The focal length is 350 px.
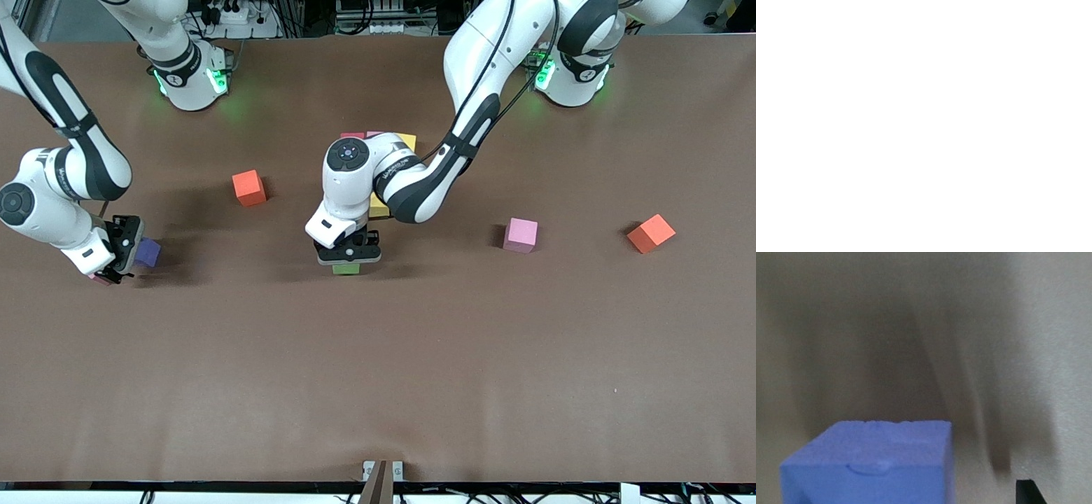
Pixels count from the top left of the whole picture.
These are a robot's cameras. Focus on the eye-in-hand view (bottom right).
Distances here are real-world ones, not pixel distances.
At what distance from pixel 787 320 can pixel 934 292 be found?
0.244ft

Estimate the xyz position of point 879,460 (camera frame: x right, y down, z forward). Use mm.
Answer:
(-15, 28, 120)

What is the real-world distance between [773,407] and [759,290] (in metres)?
0.06

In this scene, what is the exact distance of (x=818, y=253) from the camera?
16.6 centimetres

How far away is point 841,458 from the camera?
0.12 meters

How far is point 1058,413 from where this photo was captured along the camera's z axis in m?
0.16

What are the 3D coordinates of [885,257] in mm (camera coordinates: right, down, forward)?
(-18, -57, 162)

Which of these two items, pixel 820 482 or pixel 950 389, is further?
pixel 950 389

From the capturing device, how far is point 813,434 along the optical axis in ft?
0.59

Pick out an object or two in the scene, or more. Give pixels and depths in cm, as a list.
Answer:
- purple block (873, 493): 11.9 cm

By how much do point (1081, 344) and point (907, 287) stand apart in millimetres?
85

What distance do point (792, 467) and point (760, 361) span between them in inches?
3.06

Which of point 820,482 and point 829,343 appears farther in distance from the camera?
point 829,343

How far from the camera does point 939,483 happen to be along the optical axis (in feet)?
0.38

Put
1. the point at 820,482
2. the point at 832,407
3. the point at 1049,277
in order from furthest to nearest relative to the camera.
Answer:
the point at 832,407 → the point at 1049,277 → the point at 820,482

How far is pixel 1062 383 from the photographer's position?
0.525 feet

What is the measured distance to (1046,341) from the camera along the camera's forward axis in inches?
6.23

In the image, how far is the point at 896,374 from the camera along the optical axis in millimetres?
169
